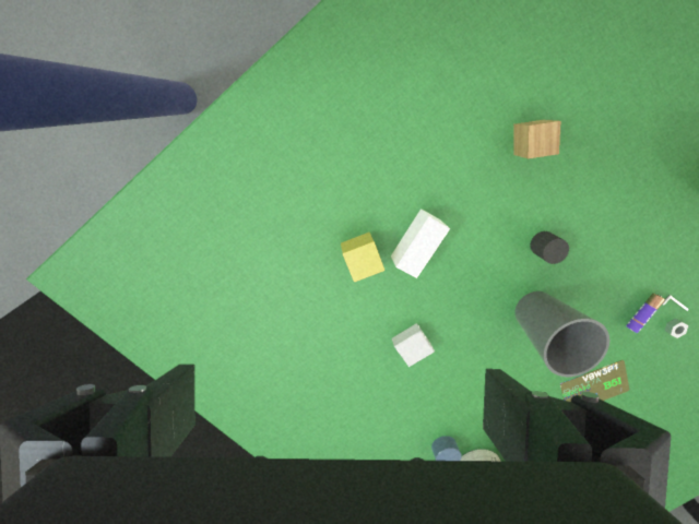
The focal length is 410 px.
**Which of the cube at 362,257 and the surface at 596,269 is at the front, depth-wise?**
cube at 362,257

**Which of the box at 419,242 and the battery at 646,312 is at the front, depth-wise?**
box

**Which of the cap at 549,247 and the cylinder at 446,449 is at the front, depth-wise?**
cap

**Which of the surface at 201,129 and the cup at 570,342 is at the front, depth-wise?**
surface at 201,129

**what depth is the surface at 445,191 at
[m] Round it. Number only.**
0.43

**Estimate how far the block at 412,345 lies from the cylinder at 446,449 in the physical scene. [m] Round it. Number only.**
0.16

